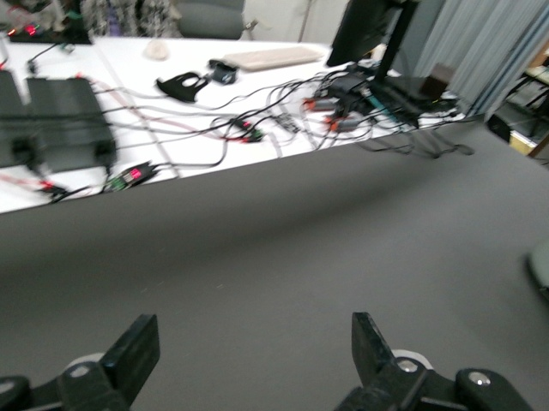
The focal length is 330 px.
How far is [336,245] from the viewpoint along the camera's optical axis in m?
0.619

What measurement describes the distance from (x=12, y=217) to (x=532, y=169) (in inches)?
54.34

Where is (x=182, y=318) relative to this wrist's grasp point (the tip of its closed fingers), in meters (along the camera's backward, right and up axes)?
(-0.287, -0.119, -0.087)

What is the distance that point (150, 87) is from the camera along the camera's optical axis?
86.9 centimetres

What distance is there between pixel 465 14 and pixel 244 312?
1.388 m

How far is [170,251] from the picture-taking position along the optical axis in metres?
0.522

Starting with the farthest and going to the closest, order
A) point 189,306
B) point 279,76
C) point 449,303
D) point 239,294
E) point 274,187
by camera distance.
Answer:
point 279,76 → point 274,187 → point 449,303 → point 239,294 → point 189,306

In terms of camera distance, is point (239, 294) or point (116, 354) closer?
point (116, 354)

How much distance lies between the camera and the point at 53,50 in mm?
887

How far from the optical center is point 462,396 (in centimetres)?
9.4

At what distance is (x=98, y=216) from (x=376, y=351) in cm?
53.1

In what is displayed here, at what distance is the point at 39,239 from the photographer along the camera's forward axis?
0.481m

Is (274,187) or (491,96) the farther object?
(491,96)

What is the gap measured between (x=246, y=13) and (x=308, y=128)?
5.781 feet

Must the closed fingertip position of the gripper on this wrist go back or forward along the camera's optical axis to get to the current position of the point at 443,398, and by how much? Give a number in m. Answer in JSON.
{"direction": "back", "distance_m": 0.066}

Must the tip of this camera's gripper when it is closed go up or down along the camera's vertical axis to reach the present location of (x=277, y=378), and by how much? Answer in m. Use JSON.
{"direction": "down", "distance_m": 0.156}

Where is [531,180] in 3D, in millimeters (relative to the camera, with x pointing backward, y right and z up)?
(-1025, 791, 90)

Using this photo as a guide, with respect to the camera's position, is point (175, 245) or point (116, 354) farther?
point (175, 245)

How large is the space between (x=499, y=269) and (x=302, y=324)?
47.0cm

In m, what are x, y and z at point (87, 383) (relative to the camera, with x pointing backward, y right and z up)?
(-0.098, -0.057, -0.052)

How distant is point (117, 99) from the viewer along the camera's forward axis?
79.1 cm

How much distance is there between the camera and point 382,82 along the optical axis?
42.42 inches

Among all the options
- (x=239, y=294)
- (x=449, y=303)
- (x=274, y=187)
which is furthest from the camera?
(x=274, y=187)

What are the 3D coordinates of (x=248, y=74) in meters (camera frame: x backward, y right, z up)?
(-1.076, -0.094, 0.437)

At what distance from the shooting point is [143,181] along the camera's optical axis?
618 millimetres

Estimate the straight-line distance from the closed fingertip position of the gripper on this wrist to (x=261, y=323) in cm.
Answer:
32.6

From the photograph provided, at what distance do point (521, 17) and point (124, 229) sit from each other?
53.98 inches
